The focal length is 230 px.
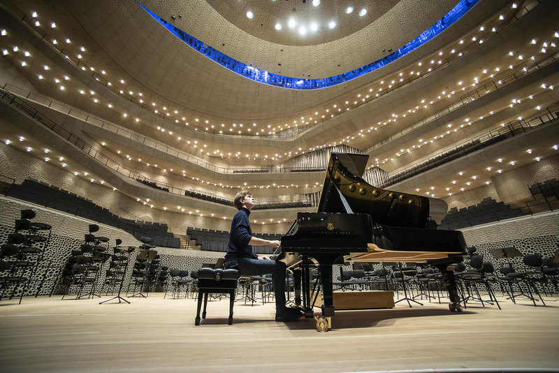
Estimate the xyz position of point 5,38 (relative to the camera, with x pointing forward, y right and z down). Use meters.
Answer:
(10.05, -12.08, -6.51)

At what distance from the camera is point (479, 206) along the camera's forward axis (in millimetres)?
10773

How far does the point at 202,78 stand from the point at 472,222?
1689cm

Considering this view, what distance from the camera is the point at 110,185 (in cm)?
1395

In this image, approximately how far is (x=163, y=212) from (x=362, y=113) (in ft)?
51.9

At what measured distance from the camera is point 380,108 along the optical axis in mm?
15367

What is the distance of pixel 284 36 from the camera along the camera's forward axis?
1508cm

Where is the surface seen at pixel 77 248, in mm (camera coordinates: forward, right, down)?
(7551, -6689, 2063)

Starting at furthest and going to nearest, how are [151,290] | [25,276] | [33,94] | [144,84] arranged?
[144,84]
[33,94]
[151,290]
[25,276]

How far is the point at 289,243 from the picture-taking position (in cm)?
203

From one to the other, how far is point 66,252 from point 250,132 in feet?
48.8

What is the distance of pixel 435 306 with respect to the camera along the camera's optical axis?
149 inches

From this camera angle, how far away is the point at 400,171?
17.0 meters

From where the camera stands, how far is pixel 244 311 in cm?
386

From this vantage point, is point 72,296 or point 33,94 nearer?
point 72,296

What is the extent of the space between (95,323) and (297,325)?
2018 millimetres

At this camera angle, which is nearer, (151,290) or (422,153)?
(151,290)

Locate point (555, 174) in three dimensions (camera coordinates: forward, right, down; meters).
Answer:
(10.59, 12.82, -0.55)

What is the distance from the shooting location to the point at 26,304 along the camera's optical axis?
14.2ft

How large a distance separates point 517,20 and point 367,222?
16.2m

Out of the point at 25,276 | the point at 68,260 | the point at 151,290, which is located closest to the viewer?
the point at 25,276

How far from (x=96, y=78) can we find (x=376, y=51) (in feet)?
57.7
